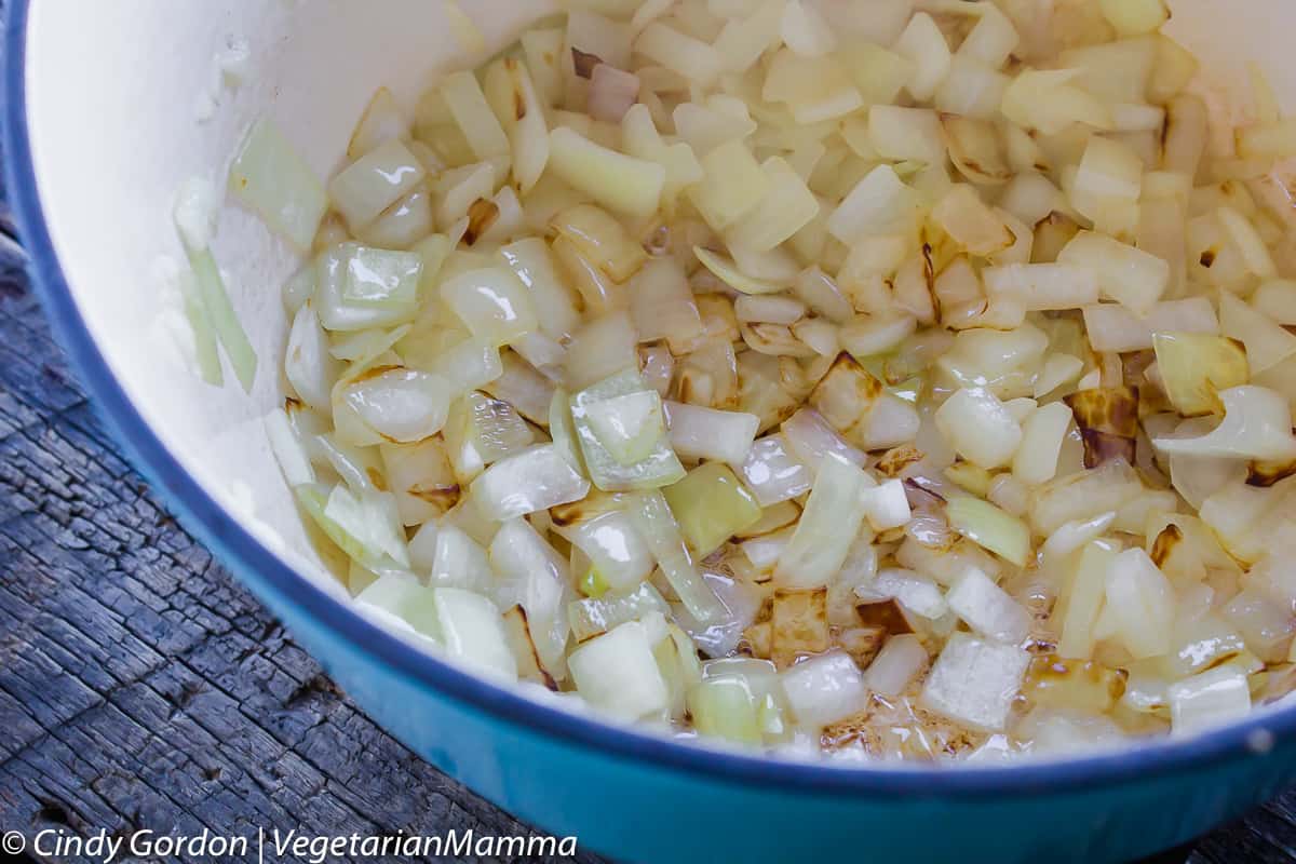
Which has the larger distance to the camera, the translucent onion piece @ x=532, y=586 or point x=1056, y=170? Point x=1056, y=170 sits farther back.
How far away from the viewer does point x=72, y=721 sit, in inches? Its depth is about 9.8 in.
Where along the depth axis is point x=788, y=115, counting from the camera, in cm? About 27.2 cm.
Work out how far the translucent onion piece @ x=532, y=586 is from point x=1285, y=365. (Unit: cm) ~10.1 cm
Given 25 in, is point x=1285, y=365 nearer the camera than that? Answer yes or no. yes
